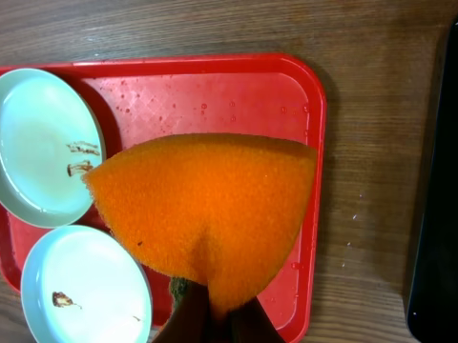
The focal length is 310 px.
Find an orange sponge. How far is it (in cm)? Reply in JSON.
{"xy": [201, 194], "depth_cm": 7.7}
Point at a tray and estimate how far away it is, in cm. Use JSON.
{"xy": [253, 94], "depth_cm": 29.0}
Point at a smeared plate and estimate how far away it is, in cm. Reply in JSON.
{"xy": [38, 141], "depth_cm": 37.0}
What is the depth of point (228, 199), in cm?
7.6
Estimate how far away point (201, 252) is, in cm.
7.8
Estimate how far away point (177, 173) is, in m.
0.078
